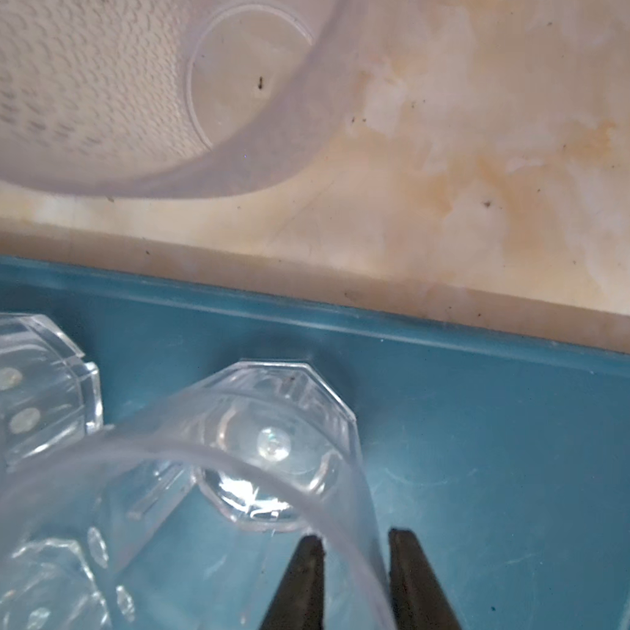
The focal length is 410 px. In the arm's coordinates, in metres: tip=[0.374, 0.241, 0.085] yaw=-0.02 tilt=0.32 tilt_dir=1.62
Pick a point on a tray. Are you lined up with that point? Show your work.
Tray: at (523, 451)
Spot straight below the gripper: (357, 448)
Error right in the picture ≈ 0.065 m
Error up in the picture ≈ -0.002 m
Picture right, in the arm's axes = (cos(yaw), sin(yaw)) = (cos(-0.02), sin(-0.02)) = (1.000, -0.020)
Picture up, in the arm's axes = (-sin(yaw), cos(yaw)) = (0.020, 1.000)
Move = error right · picture right + error up · picture up = 0.065 · (1.000, -0.020) + (-0.002) · (0.020, 1.000) = (0.065, -0.003) m
Target = tip + move = (0.374, 0.241) + (0.065, -0.003) = (0.439, 0.238) m
Length of the move = √(0.065² + (-0.003)²) = 0.065 m
Lined up (within 0.02 m)? 0.065 ≥ 0.02, so no
